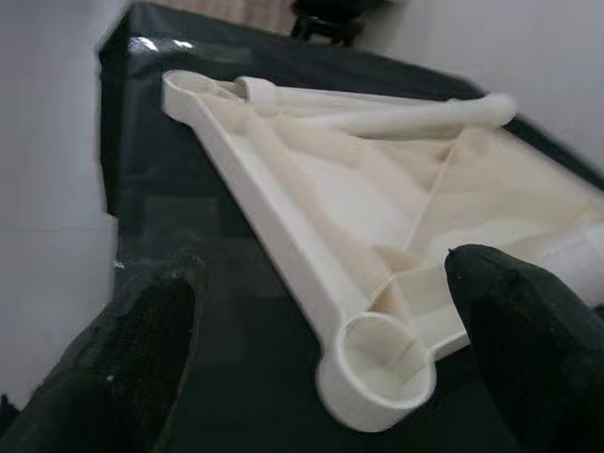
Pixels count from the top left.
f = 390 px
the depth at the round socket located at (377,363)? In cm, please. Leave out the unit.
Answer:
21.2
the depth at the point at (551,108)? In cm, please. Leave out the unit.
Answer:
83.5
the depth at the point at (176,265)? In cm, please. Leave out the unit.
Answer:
8.8
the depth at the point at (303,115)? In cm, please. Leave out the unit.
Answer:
44.5
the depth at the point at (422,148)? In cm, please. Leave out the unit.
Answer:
48.9
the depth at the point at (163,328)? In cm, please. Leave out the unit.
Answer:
7.2
